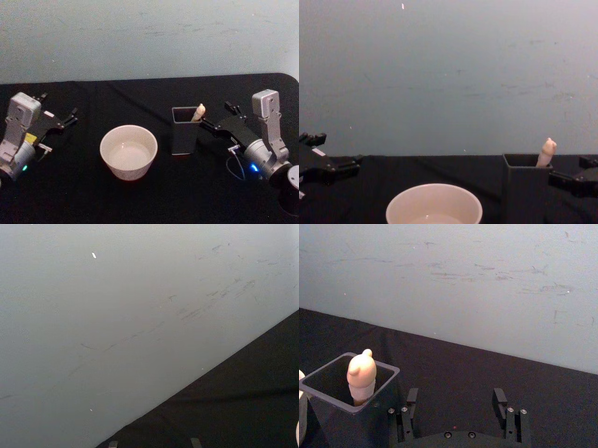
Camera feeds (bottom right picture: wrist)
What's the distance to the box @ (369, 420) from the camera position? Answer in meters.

0.135 m

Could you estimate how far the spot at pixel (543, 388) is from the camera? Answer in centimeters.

32.1 cm

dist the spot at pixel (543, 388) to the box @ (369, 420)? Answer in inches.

11.6 in

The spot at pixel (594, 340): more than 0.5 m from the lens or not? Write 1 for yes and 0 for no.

0

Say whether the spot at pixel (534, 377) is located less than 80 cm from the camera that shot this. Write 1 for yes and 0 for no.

1

